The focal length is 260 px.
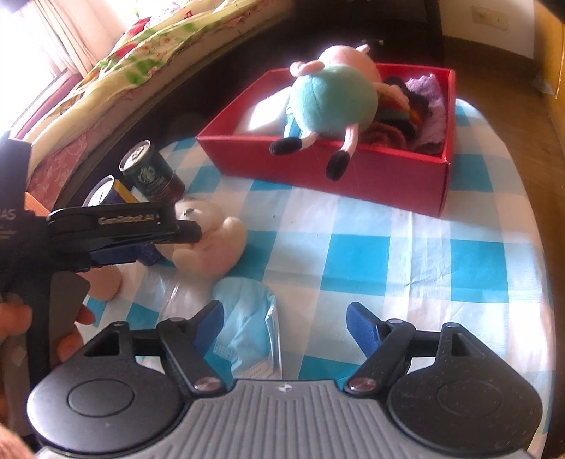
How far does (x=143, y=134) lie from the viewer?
542mm

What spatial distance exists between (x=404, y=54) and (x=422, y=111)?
0.772 meters

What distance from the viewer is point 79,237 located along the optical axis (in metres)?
0.112

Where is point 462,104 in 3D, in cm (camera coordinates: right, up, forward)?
(25.4, 20.1, 27.3)

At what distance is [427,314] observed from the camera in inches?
6.98

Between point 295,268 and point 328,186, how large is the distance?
9.1 centimetres

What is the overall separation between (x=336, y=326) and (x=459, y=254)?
0.403ft

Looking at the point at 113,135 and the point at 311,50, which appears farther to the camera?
the point at 311,50

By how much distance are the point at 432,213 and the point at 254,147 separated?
0.188m

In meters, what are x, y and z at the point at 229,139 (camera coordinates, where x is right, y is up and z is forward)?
(-0.062, 0.117, 0.271)

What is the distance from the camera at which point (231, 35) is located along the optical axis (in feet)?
1.966

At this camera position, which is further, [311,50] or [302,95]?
[311,50]

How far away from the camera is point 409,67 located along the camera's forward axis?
248mm

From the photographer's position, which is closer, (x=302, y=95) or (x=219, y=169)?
(x=302, y=95)

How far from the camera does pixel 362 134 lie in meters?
0.218

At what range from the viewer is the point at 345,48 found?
0.213 meters

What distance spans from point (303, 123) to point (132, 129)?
519 mm

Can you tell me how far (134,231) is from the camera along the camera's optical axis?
137 millimetres

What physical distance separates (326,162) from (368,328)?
0.552 ft

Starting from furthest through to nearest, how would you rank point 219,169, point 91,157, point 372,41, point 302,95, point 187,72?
1. point 372,41
2. point 187,72
3. point 91,157
4. point 219,169
5. point 302,95

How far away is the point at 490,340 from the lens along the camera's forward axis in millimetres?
146

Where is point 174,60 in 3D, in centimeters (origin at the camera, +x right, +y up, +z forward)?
(-28.1, 47.0, 50.6)

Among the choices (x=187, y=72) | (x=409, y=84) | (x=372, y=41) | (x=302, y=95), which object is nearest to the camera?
(x=302, y=95)
